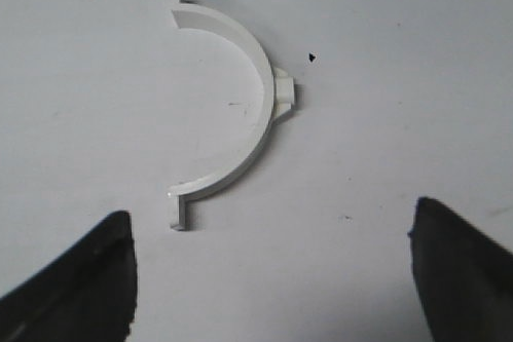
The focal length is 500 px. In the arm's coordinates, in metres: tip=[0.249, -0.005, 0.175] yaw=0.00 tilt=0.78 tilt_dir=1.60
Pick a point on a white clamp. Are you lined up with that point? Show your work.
White clamp: pixel (194, 16)
Spot straight below the gripper: (288, 294)
Offset right in the picture: about -0.054 m
Offset up in the picture: about 0.162 m
Picture right, in the arm's axes = (cos(yaw), sin(yaw)) = (cos(0.00), sin(0.00)) = (1.000, 0.000)
Picture up, in the arm's axes = (-sin(yaw), cos(yaw)) = (0.000, 1.000)
Move = offset right * picture right + offset up * picture up = -0.054 * (1.000, 0.000) + 0.162 * (0.000, 1.000) = (-0.054, 0.162) m
New position = tip + move = (0.249, -0.005) + (-0.054, 0.162) = (0.195, 0.157) m
Length of the move = sqrt((-0.054)^2 + 0.162^2) = 0.171 m
Lined up (within 0.02 m)? 0.171 >= 0.02, so no
